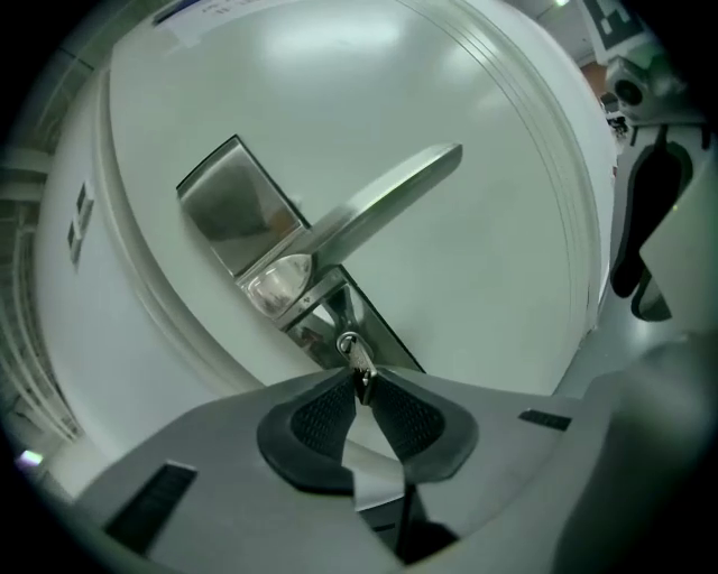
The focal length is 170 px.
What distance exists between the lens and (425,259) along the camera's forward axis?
0.15 metres

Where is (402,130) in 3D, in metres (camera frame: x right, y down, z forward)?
(0.041, -0.149, 0.129)

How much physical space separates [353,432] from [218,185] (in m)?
0.28

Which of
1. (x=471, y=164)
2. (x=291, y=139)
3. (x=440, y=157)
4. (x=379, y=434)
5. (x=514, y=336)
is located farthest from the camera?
(x=514, y=336)

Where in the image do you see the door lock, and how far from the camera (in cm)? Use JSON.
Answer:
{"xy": [337, 326], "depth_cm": 13.1}

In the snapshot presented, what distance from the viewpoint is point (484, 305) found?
0.18m

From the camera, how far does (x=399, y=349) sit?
5.96 inches

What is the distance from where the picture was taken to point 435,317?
16.8 centimetres

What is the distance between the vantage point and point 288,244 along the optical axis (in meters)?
0.11

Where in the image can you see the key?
[359,357]

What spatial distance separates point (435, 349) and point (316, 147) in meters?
0.23

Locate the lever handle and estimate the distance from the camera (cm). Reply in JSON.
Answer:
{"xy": [383, 207], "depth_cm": 6.8}

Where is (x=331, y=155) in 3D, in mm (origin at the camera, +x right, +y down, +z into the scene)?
(-24, -107, 120)

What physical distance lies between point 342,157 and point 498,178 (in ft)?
0.67

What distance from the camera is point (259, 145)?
104 mm

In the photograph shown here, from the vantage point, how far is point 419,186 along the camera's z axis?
72mm

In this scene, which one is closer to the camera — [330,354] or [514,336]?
[330,354]

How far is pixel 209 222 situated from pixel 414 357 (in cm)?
22.4

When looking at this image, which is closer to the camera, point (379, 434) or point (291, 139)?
point (291, 139)

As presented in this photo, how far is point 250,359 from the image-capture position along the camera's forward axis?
127 mm
